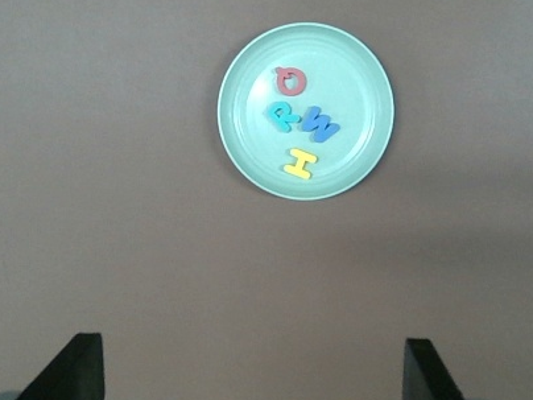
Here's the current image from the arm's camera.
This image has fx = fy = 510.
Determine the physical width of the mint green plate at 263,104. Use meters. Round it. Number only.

0.20

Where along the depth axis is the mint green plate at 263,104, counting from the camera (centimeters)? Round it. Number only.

60

